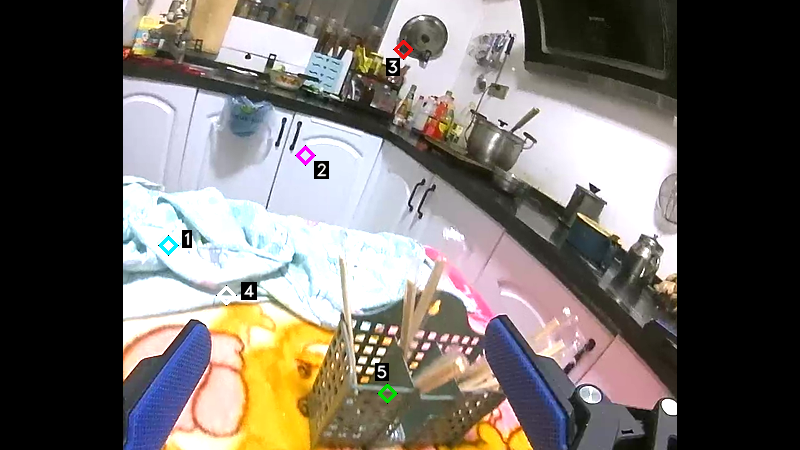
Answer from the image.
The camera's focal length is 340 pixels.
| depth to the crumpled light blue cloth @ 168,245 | 14.3in |
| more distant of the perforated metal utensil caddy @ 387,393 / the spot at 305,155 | the spot at 305,155 |
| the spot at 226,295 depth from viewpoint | 15.0in |
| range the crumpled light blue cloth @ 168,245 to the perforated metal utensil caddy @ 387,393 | 13.2in |
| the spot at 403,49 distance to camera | 72.3in |
